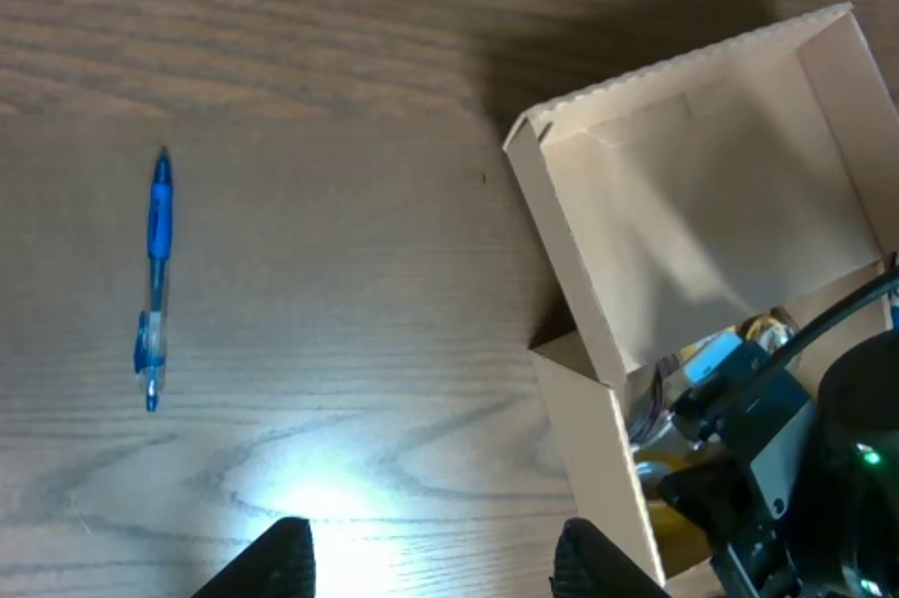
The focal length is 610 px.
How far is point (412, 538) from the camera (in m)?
0.41
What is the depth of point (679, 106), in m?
0.35
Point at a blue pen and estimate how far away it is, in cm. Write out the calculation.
Pixel: (151, 331)
Edges: (146, 410), (160, 153)
Span in pixels = sqrt((160 - 146)^2 + (410 - 153)^2) = 257 px
Physical span: about 14.6 cm
Distance from the camera = focal length * physical span / span in pixels = 610 * 14.6 / 257 = 34.7 cm
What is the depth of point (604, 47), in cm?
39.2
